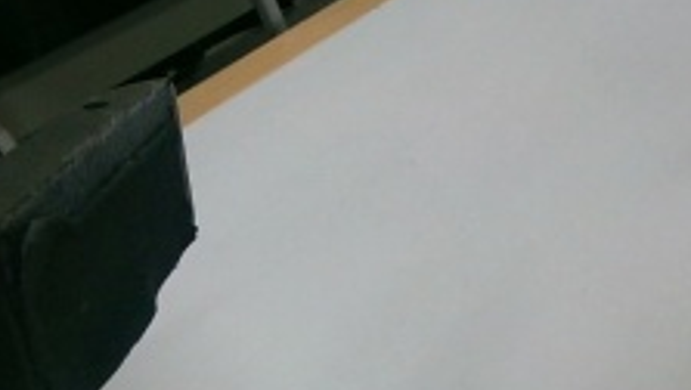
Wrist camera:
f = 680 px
Quick check: how far is the surface at (x=240, y=116) from the surface at (x=134, y=66)?
144 centimetres
From where the camera stands, is the surface at (x=125, y=292) or the surface at (x=156, y=38) closer?
the surface at (x=125, y=292)
Am I right that the surface at (x=113, y=277) is closer to the camera than the surface at (x=240, y=116), or not?
yes
Guess how far the surface at (x=627, y=32) is from the lens.
41 centimetres
How far away from the viewer does the surface at (x=652, y=109) sit?
34 centimetres
What's the distance from my viewpoint to the surface at (x=134, y=66)?
181 centimetres
